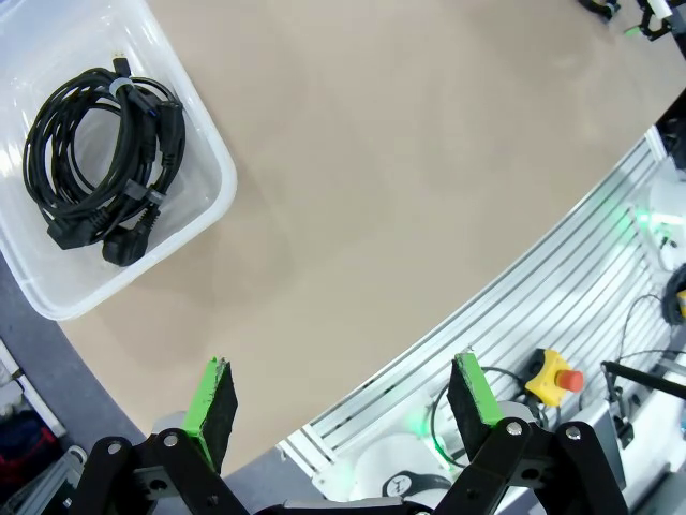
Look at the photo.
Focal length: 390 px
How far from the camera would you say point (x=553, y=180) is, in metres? About 0.456 m
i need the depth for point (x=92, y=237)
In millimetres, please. About 304 mm
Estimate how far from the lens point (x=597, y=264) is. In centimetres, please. About 66.0 cm
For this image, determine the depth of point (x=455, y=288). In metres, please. About 0.439 m
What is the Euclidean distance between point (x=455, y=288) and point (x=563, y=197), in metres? About 0.205 m
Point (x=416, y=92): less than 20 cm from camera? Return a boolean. False
